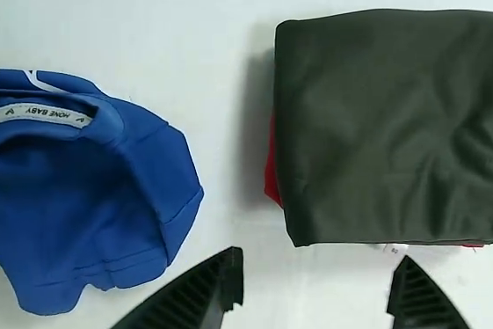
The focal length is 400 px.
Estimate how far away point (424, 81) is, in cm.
26.0
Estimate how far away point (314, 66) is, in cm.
25.5
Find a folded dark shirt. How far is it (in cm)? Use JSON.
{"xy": [396, 125], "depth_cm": 25.2}
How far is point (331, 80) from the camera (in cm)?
25.3
